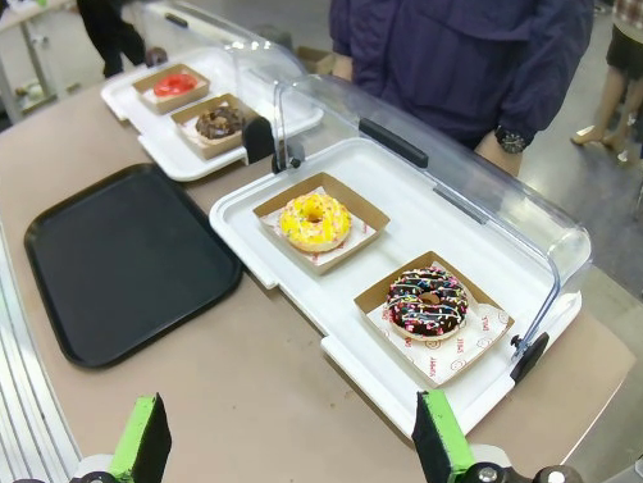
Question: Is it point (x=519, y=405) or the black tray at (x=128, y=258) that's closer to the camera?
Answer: point (x=519, y=405)

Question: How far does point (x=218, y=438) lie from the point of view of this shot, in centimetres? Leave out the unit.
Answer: 44.2

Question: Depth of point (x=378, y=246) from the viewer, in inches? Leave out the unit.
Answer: 24.3

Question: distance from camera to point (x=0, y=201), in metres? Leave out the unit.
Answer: 0.722

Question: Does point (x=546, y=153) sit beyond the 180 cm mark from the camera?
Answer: yes

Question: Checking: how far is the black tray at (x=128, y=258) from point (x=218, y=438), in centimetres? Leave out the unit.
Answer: 30.4

